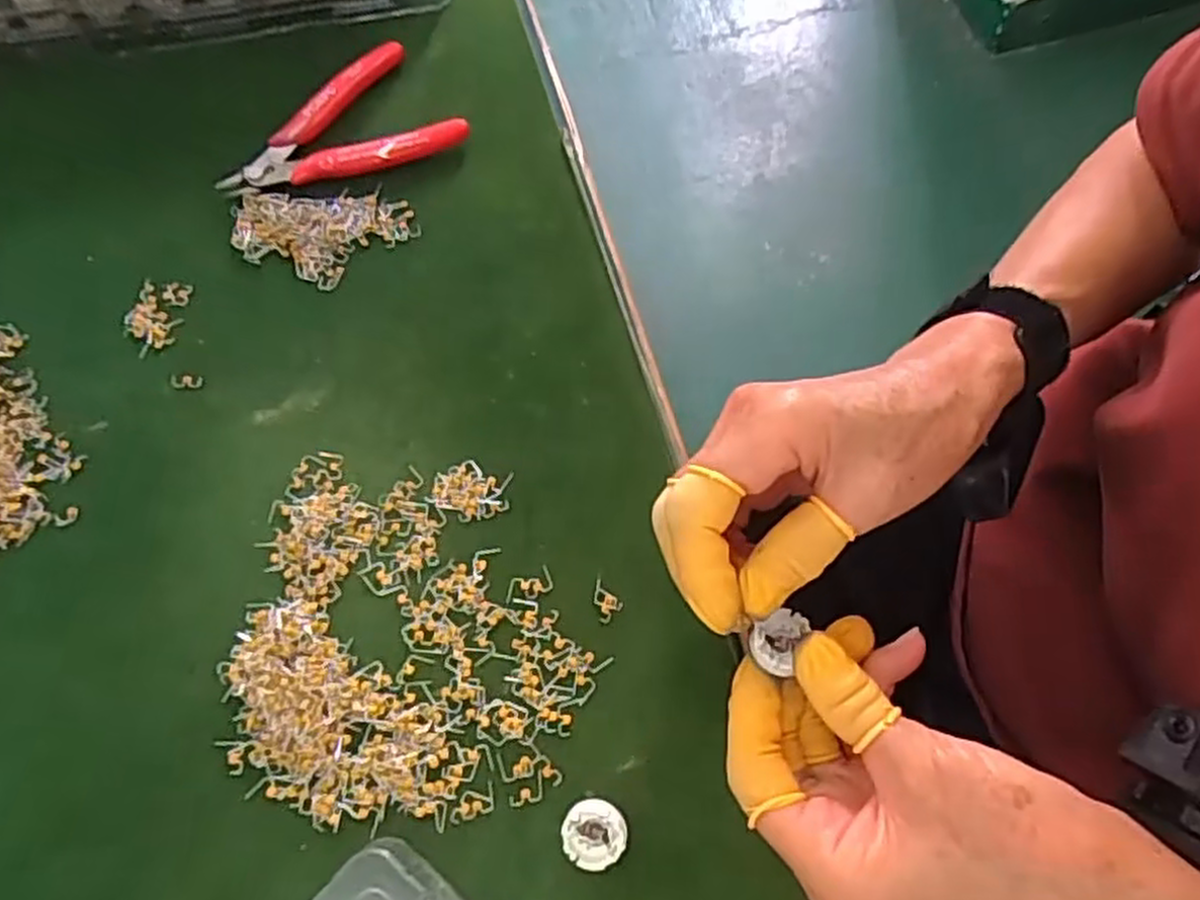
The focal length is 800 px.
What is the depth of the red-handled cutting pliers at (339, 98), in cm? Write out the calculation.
Edge pixels: (227, 192), (401, 44)
Real size across the line of sight ≈ 12.2 cm
Apparent size = √((401 - 227)² + (192 - 44)²) = 228 px
Depth = focal length × real size / apparent size = 800 × 12.2 / 228 = 42.8 cm
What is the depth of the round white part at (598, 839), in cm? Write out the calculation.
Edge pixels: (594, 797), (594, 873)
Real size across the line of sight ≈ 2.7 cm
Apparent size = 873 - 797 = 76 px
Depth = focal length × real size / apparent size = 800 × 2.7 / 76 = 28.4 cm
